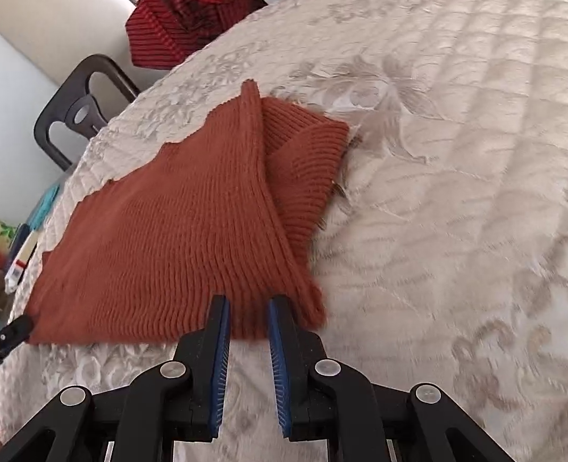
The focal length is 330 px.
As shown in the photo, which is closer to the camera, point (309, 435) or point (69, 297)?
point (309, 435)

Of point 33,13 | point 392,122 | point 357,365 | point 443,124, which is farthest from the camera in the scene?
point 33,13

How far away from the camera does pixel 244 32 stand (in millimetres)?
428

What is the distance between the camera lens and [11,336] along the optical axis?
23.0cm

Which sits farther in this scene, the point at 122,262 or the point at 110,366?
the point at 122,262

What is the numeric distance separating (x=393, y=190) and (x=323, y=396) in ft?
0.318

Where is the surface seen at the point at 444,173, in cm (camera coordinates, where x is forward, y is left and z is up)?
(13.0, -7.1, 2.4)

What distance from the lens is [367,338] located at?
0.369 ft

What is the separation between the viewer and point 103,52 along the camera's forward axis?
940 millimetres

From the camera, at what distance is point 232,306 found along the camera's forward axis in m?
0.135

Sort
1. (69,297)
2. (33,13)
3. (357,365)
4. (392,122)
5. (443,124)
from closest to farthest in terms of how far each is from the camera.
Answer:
(357,365) < (443,124) < (392,122) < (69,297) < (33,13)

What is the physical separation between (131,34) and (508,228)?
956mm

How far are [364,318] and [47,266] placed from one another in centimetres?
37.0

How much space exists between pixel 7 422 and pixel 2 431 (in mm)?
22

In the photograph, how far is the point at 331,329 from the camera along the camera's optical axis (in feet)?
0.402

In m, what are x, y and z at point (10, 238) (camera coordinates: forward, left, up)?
(0.708, 0.785, -0.028)

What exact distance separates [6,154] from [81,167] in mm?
578

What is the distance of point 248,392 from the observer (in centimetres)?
12.5

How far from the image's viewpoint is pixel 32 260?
46.2 cm

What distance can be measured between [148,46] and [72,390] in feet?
2.998

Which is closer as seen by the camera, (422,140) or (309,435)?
(309,435)

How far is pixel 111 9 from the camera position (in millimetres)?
817

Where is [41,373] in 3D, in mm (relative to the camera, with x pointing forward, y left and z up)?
(234, 232, -144)
